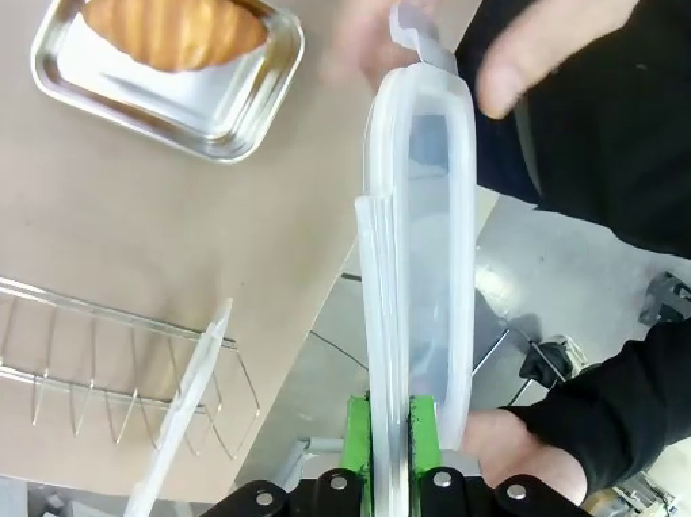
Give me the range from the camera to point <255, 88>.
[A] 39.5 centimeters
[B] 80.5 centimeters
A
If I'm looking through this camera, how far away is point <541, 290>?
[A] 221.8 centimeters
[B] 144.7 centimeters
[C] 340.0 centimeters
A
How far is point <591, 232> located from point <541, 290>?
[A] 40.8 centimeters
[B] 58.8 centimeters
A
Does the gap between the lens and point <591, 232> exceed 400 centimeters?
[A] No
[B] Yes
A
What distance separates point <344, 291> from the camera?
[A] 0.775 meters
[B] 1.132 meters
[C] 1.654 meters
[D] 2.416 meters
C
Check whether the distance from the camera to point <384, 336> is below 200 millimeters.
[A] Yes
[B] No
A
